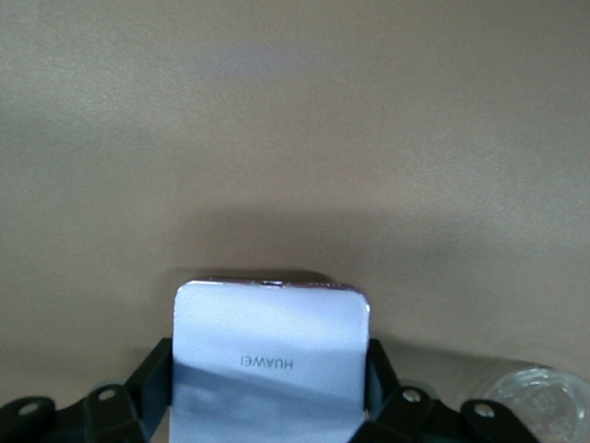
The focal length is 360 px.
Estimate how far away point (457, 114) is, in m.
0.151
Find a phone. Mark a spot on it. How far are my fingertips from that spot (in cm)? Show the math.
Where the fingertips would meet: pixel (273, 353), depth ≈ 16.4 cm
Phone: pixel (269, 353), depth ≈ 13.3 cm
Ahead = object depth − fingertip depth = 13.3 − 16.4 = -3.1 cm
Right of the fingertips ≈ 0.0 cm
Down from the fingertips ≈ -1.1 cm
Distance = √(ahead² + right² + down²) = √((-3.1)² + 0.0² + (-1.1)²) = 3.3 cm
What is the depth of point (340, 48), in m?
0.143
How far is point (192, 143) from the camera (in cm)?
14.4
